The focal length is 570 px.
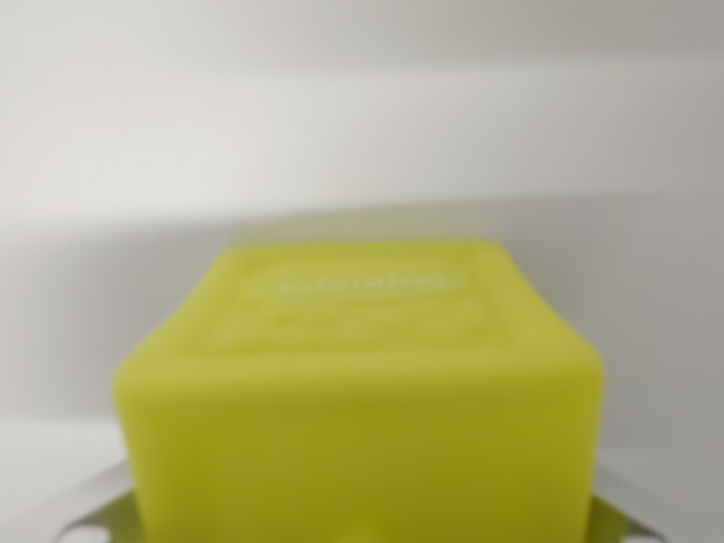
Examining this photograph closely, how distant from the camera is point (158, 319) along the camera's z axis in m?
0.12

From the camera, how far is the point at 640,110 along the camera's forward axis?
10.7 centimetres

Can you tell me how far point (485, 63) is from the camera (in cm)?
10.5

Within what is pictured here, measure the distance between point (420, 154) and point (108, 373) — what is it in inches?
3.15

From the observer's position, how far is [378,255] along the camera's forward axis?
108mm

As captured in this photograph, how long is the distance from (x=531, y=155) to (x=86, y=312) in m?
0.10

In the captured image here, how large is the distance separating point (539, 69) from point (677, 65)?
0.98 inches

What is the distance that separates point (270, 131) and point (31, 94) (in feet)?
0.15

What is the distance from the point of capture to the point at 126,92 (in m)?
0.11

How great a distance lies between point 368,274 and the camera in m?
0.10

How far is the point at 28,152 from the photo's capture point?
0.362 feet

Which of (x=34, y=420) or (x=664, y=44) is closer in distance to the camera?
(x=664, y=44)

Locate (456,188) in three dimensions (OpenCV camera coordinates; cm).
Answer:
(1.7, -1.7, 11.1)

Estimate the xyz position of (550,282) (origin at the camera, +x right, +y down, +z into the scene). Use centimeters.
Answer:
(3.6, 0.2, 11.6)

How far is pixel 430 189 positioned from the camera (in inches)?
4.39

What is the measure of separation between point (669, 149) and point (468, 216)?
0.04m

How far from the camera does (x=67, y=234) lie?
0.12m

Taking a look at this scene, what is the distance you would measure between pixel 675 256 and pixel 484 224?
39 mm

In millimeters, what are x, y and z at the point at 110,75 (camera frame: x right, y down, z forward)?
(-48, -37, 106)
